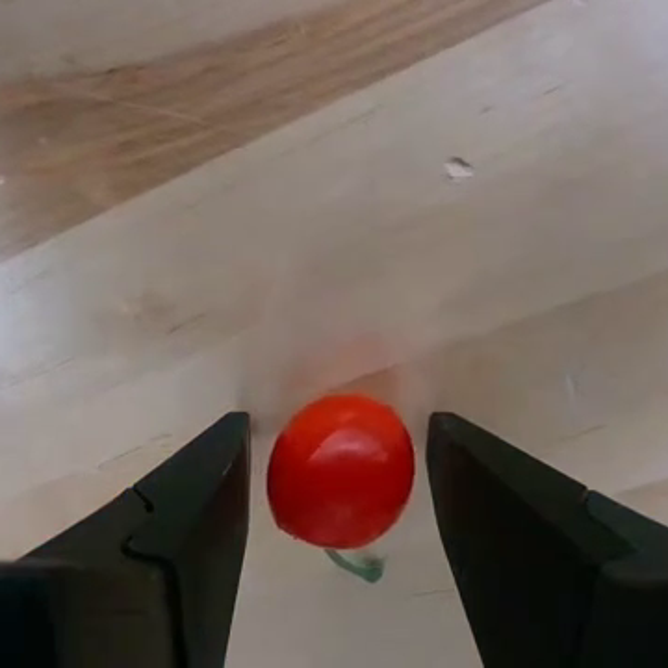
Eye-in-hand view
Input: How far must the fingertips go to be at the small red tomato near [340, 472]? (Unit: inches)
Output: 0.6 in.
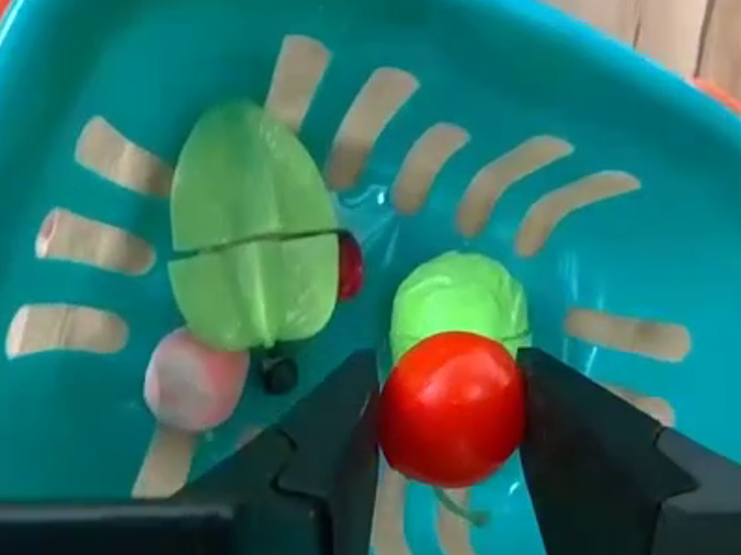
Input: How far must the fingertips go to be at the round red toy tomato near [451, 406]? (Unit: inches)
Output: 0.6 in.
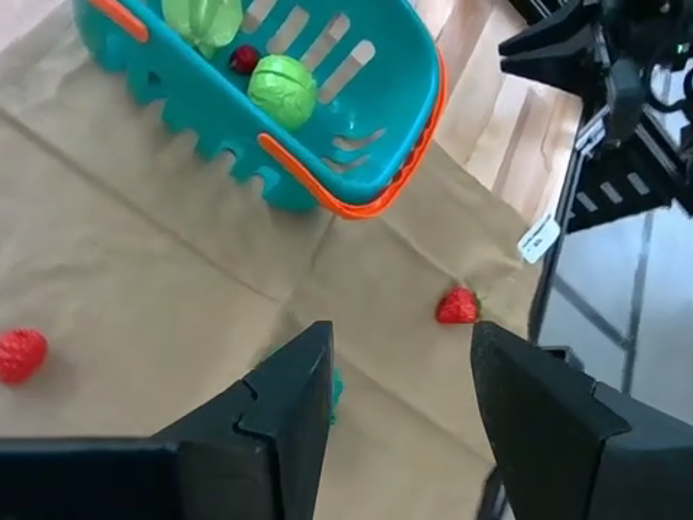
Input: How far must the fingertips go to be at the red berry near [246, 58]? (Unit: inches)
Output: 11.9 in.
